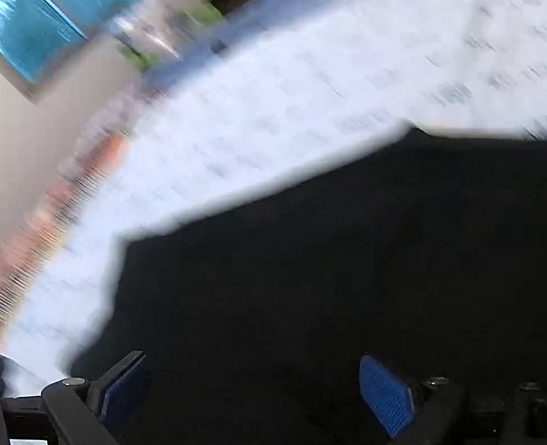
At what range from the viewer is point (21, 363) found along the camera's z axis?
490 mm

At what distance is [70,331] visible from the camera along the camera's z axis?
441 mm

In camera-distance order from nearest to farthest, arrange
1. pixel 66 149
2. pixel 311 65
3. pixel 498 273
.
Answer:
pixel 498 273 → pixel 311 65 → pixel 66 149

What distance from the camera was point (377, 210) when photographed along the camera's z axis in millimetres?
251

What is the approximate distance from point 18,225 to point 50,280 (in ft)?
5.185

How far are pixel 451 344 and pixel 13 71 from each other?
8.353 ft

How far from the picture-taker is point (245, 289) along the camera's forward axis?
287 mm

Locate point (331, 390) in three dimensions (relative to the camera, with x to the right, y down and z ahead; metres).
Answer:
(0.028, 0.079, 0.190)

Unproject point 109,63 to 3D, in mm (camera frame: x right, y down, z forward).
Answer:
(-972, -975, 2308)

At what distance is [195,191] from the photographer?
465 millimetres

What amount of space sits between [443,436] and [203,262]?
0.967ft

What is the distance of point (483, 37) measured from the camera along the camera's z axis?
1.035ft

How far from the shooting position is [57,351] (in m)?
0.427

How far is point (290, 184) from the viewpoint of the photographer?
338 millimetres

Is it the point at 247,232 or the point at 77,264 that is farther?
the point at 77,264

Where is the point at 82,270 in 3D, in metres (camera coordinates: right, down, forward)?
(-0.264, 0.063, 0.546)

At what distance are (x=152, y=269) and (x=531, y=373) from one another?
1.122 feet

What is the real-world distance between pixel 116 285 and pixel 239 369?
9.60 inches

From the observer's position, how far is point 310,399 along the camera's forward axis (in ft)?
0.635

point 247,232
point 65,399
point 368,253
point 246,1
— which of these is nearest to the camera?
point 65,399

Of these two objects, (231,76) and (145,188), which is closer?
(145,188)

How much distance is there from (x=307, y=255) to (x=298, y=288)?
0.93 inches

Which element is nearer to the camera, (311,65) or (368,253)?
(368,253)
